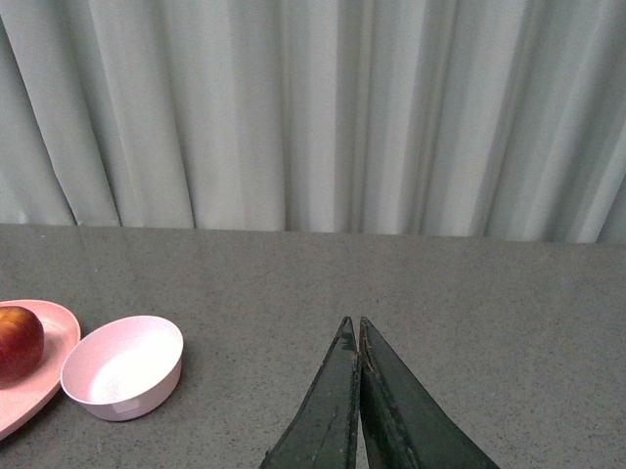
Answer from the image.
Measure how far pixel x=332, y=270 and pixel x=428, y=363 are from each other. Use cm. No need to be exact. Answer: Best guess: 22 centimeters.
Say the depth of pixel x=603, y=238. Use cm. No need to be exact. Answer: Pixel x=603, y=238 sits about 72 centimeters away.
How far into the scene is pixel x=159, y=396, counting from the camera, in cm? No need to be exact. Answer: Somewhere near 39 centimeters.
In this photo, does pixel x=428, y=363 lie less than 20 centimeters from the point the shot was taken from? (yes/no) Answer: no
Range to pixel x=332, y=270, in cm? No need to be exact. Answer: About 62 centimeters.
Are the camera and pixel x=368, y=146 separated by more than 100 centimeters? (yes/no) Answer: no
